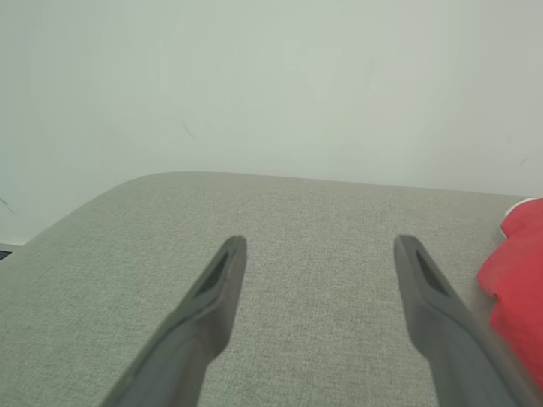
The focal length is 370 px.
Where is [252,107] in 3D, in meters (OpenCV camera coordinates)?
(-0.032, -0.166, 0.661)

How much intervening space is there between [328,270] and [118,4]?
60.1 centimetres

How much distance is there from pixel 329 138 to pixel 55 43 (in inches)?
20.35

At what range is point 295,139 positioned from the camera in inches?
26.06

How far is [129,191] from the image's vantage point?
0.51m

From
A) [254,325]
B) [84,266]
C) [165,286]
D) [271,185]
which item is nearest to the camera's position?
[254,325]

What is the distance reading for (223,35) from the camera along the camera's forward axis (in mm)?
629

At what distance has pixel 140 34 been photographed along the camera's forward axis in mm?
666

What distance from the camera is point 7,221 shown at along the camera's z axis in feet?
3.01

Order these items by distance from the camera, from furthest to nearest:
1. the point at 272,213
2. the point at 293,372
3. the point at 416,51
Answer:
the point at 416,51 > the point at 272,213 > the point at 293,372

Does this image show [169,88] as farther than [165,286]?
Yes

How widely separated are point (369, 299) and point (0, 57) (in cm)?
83.0

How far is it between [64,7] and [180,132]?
276 millimetres

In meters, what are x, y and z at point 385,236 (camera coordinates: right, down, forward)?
(0.109, 0.032, 0.342)

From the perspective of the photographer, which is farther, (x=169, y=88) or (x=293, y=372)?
(x=169, y=88)

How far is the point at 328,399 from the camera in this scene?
0.20 metres

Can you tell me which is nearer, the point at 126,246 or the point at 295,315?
the point at 295,315

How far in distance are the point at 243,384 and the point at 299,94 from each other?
20.13 inches

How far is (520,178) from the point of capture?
58.7cm

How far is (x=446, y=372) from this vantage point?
0.226 feet

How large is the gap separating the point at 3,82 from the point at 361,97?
2.241ft

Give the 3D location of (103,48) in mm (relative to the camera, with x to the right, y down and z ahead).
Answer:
(-288, -268, 691)

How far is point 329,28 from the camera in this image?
58.3 centimetres
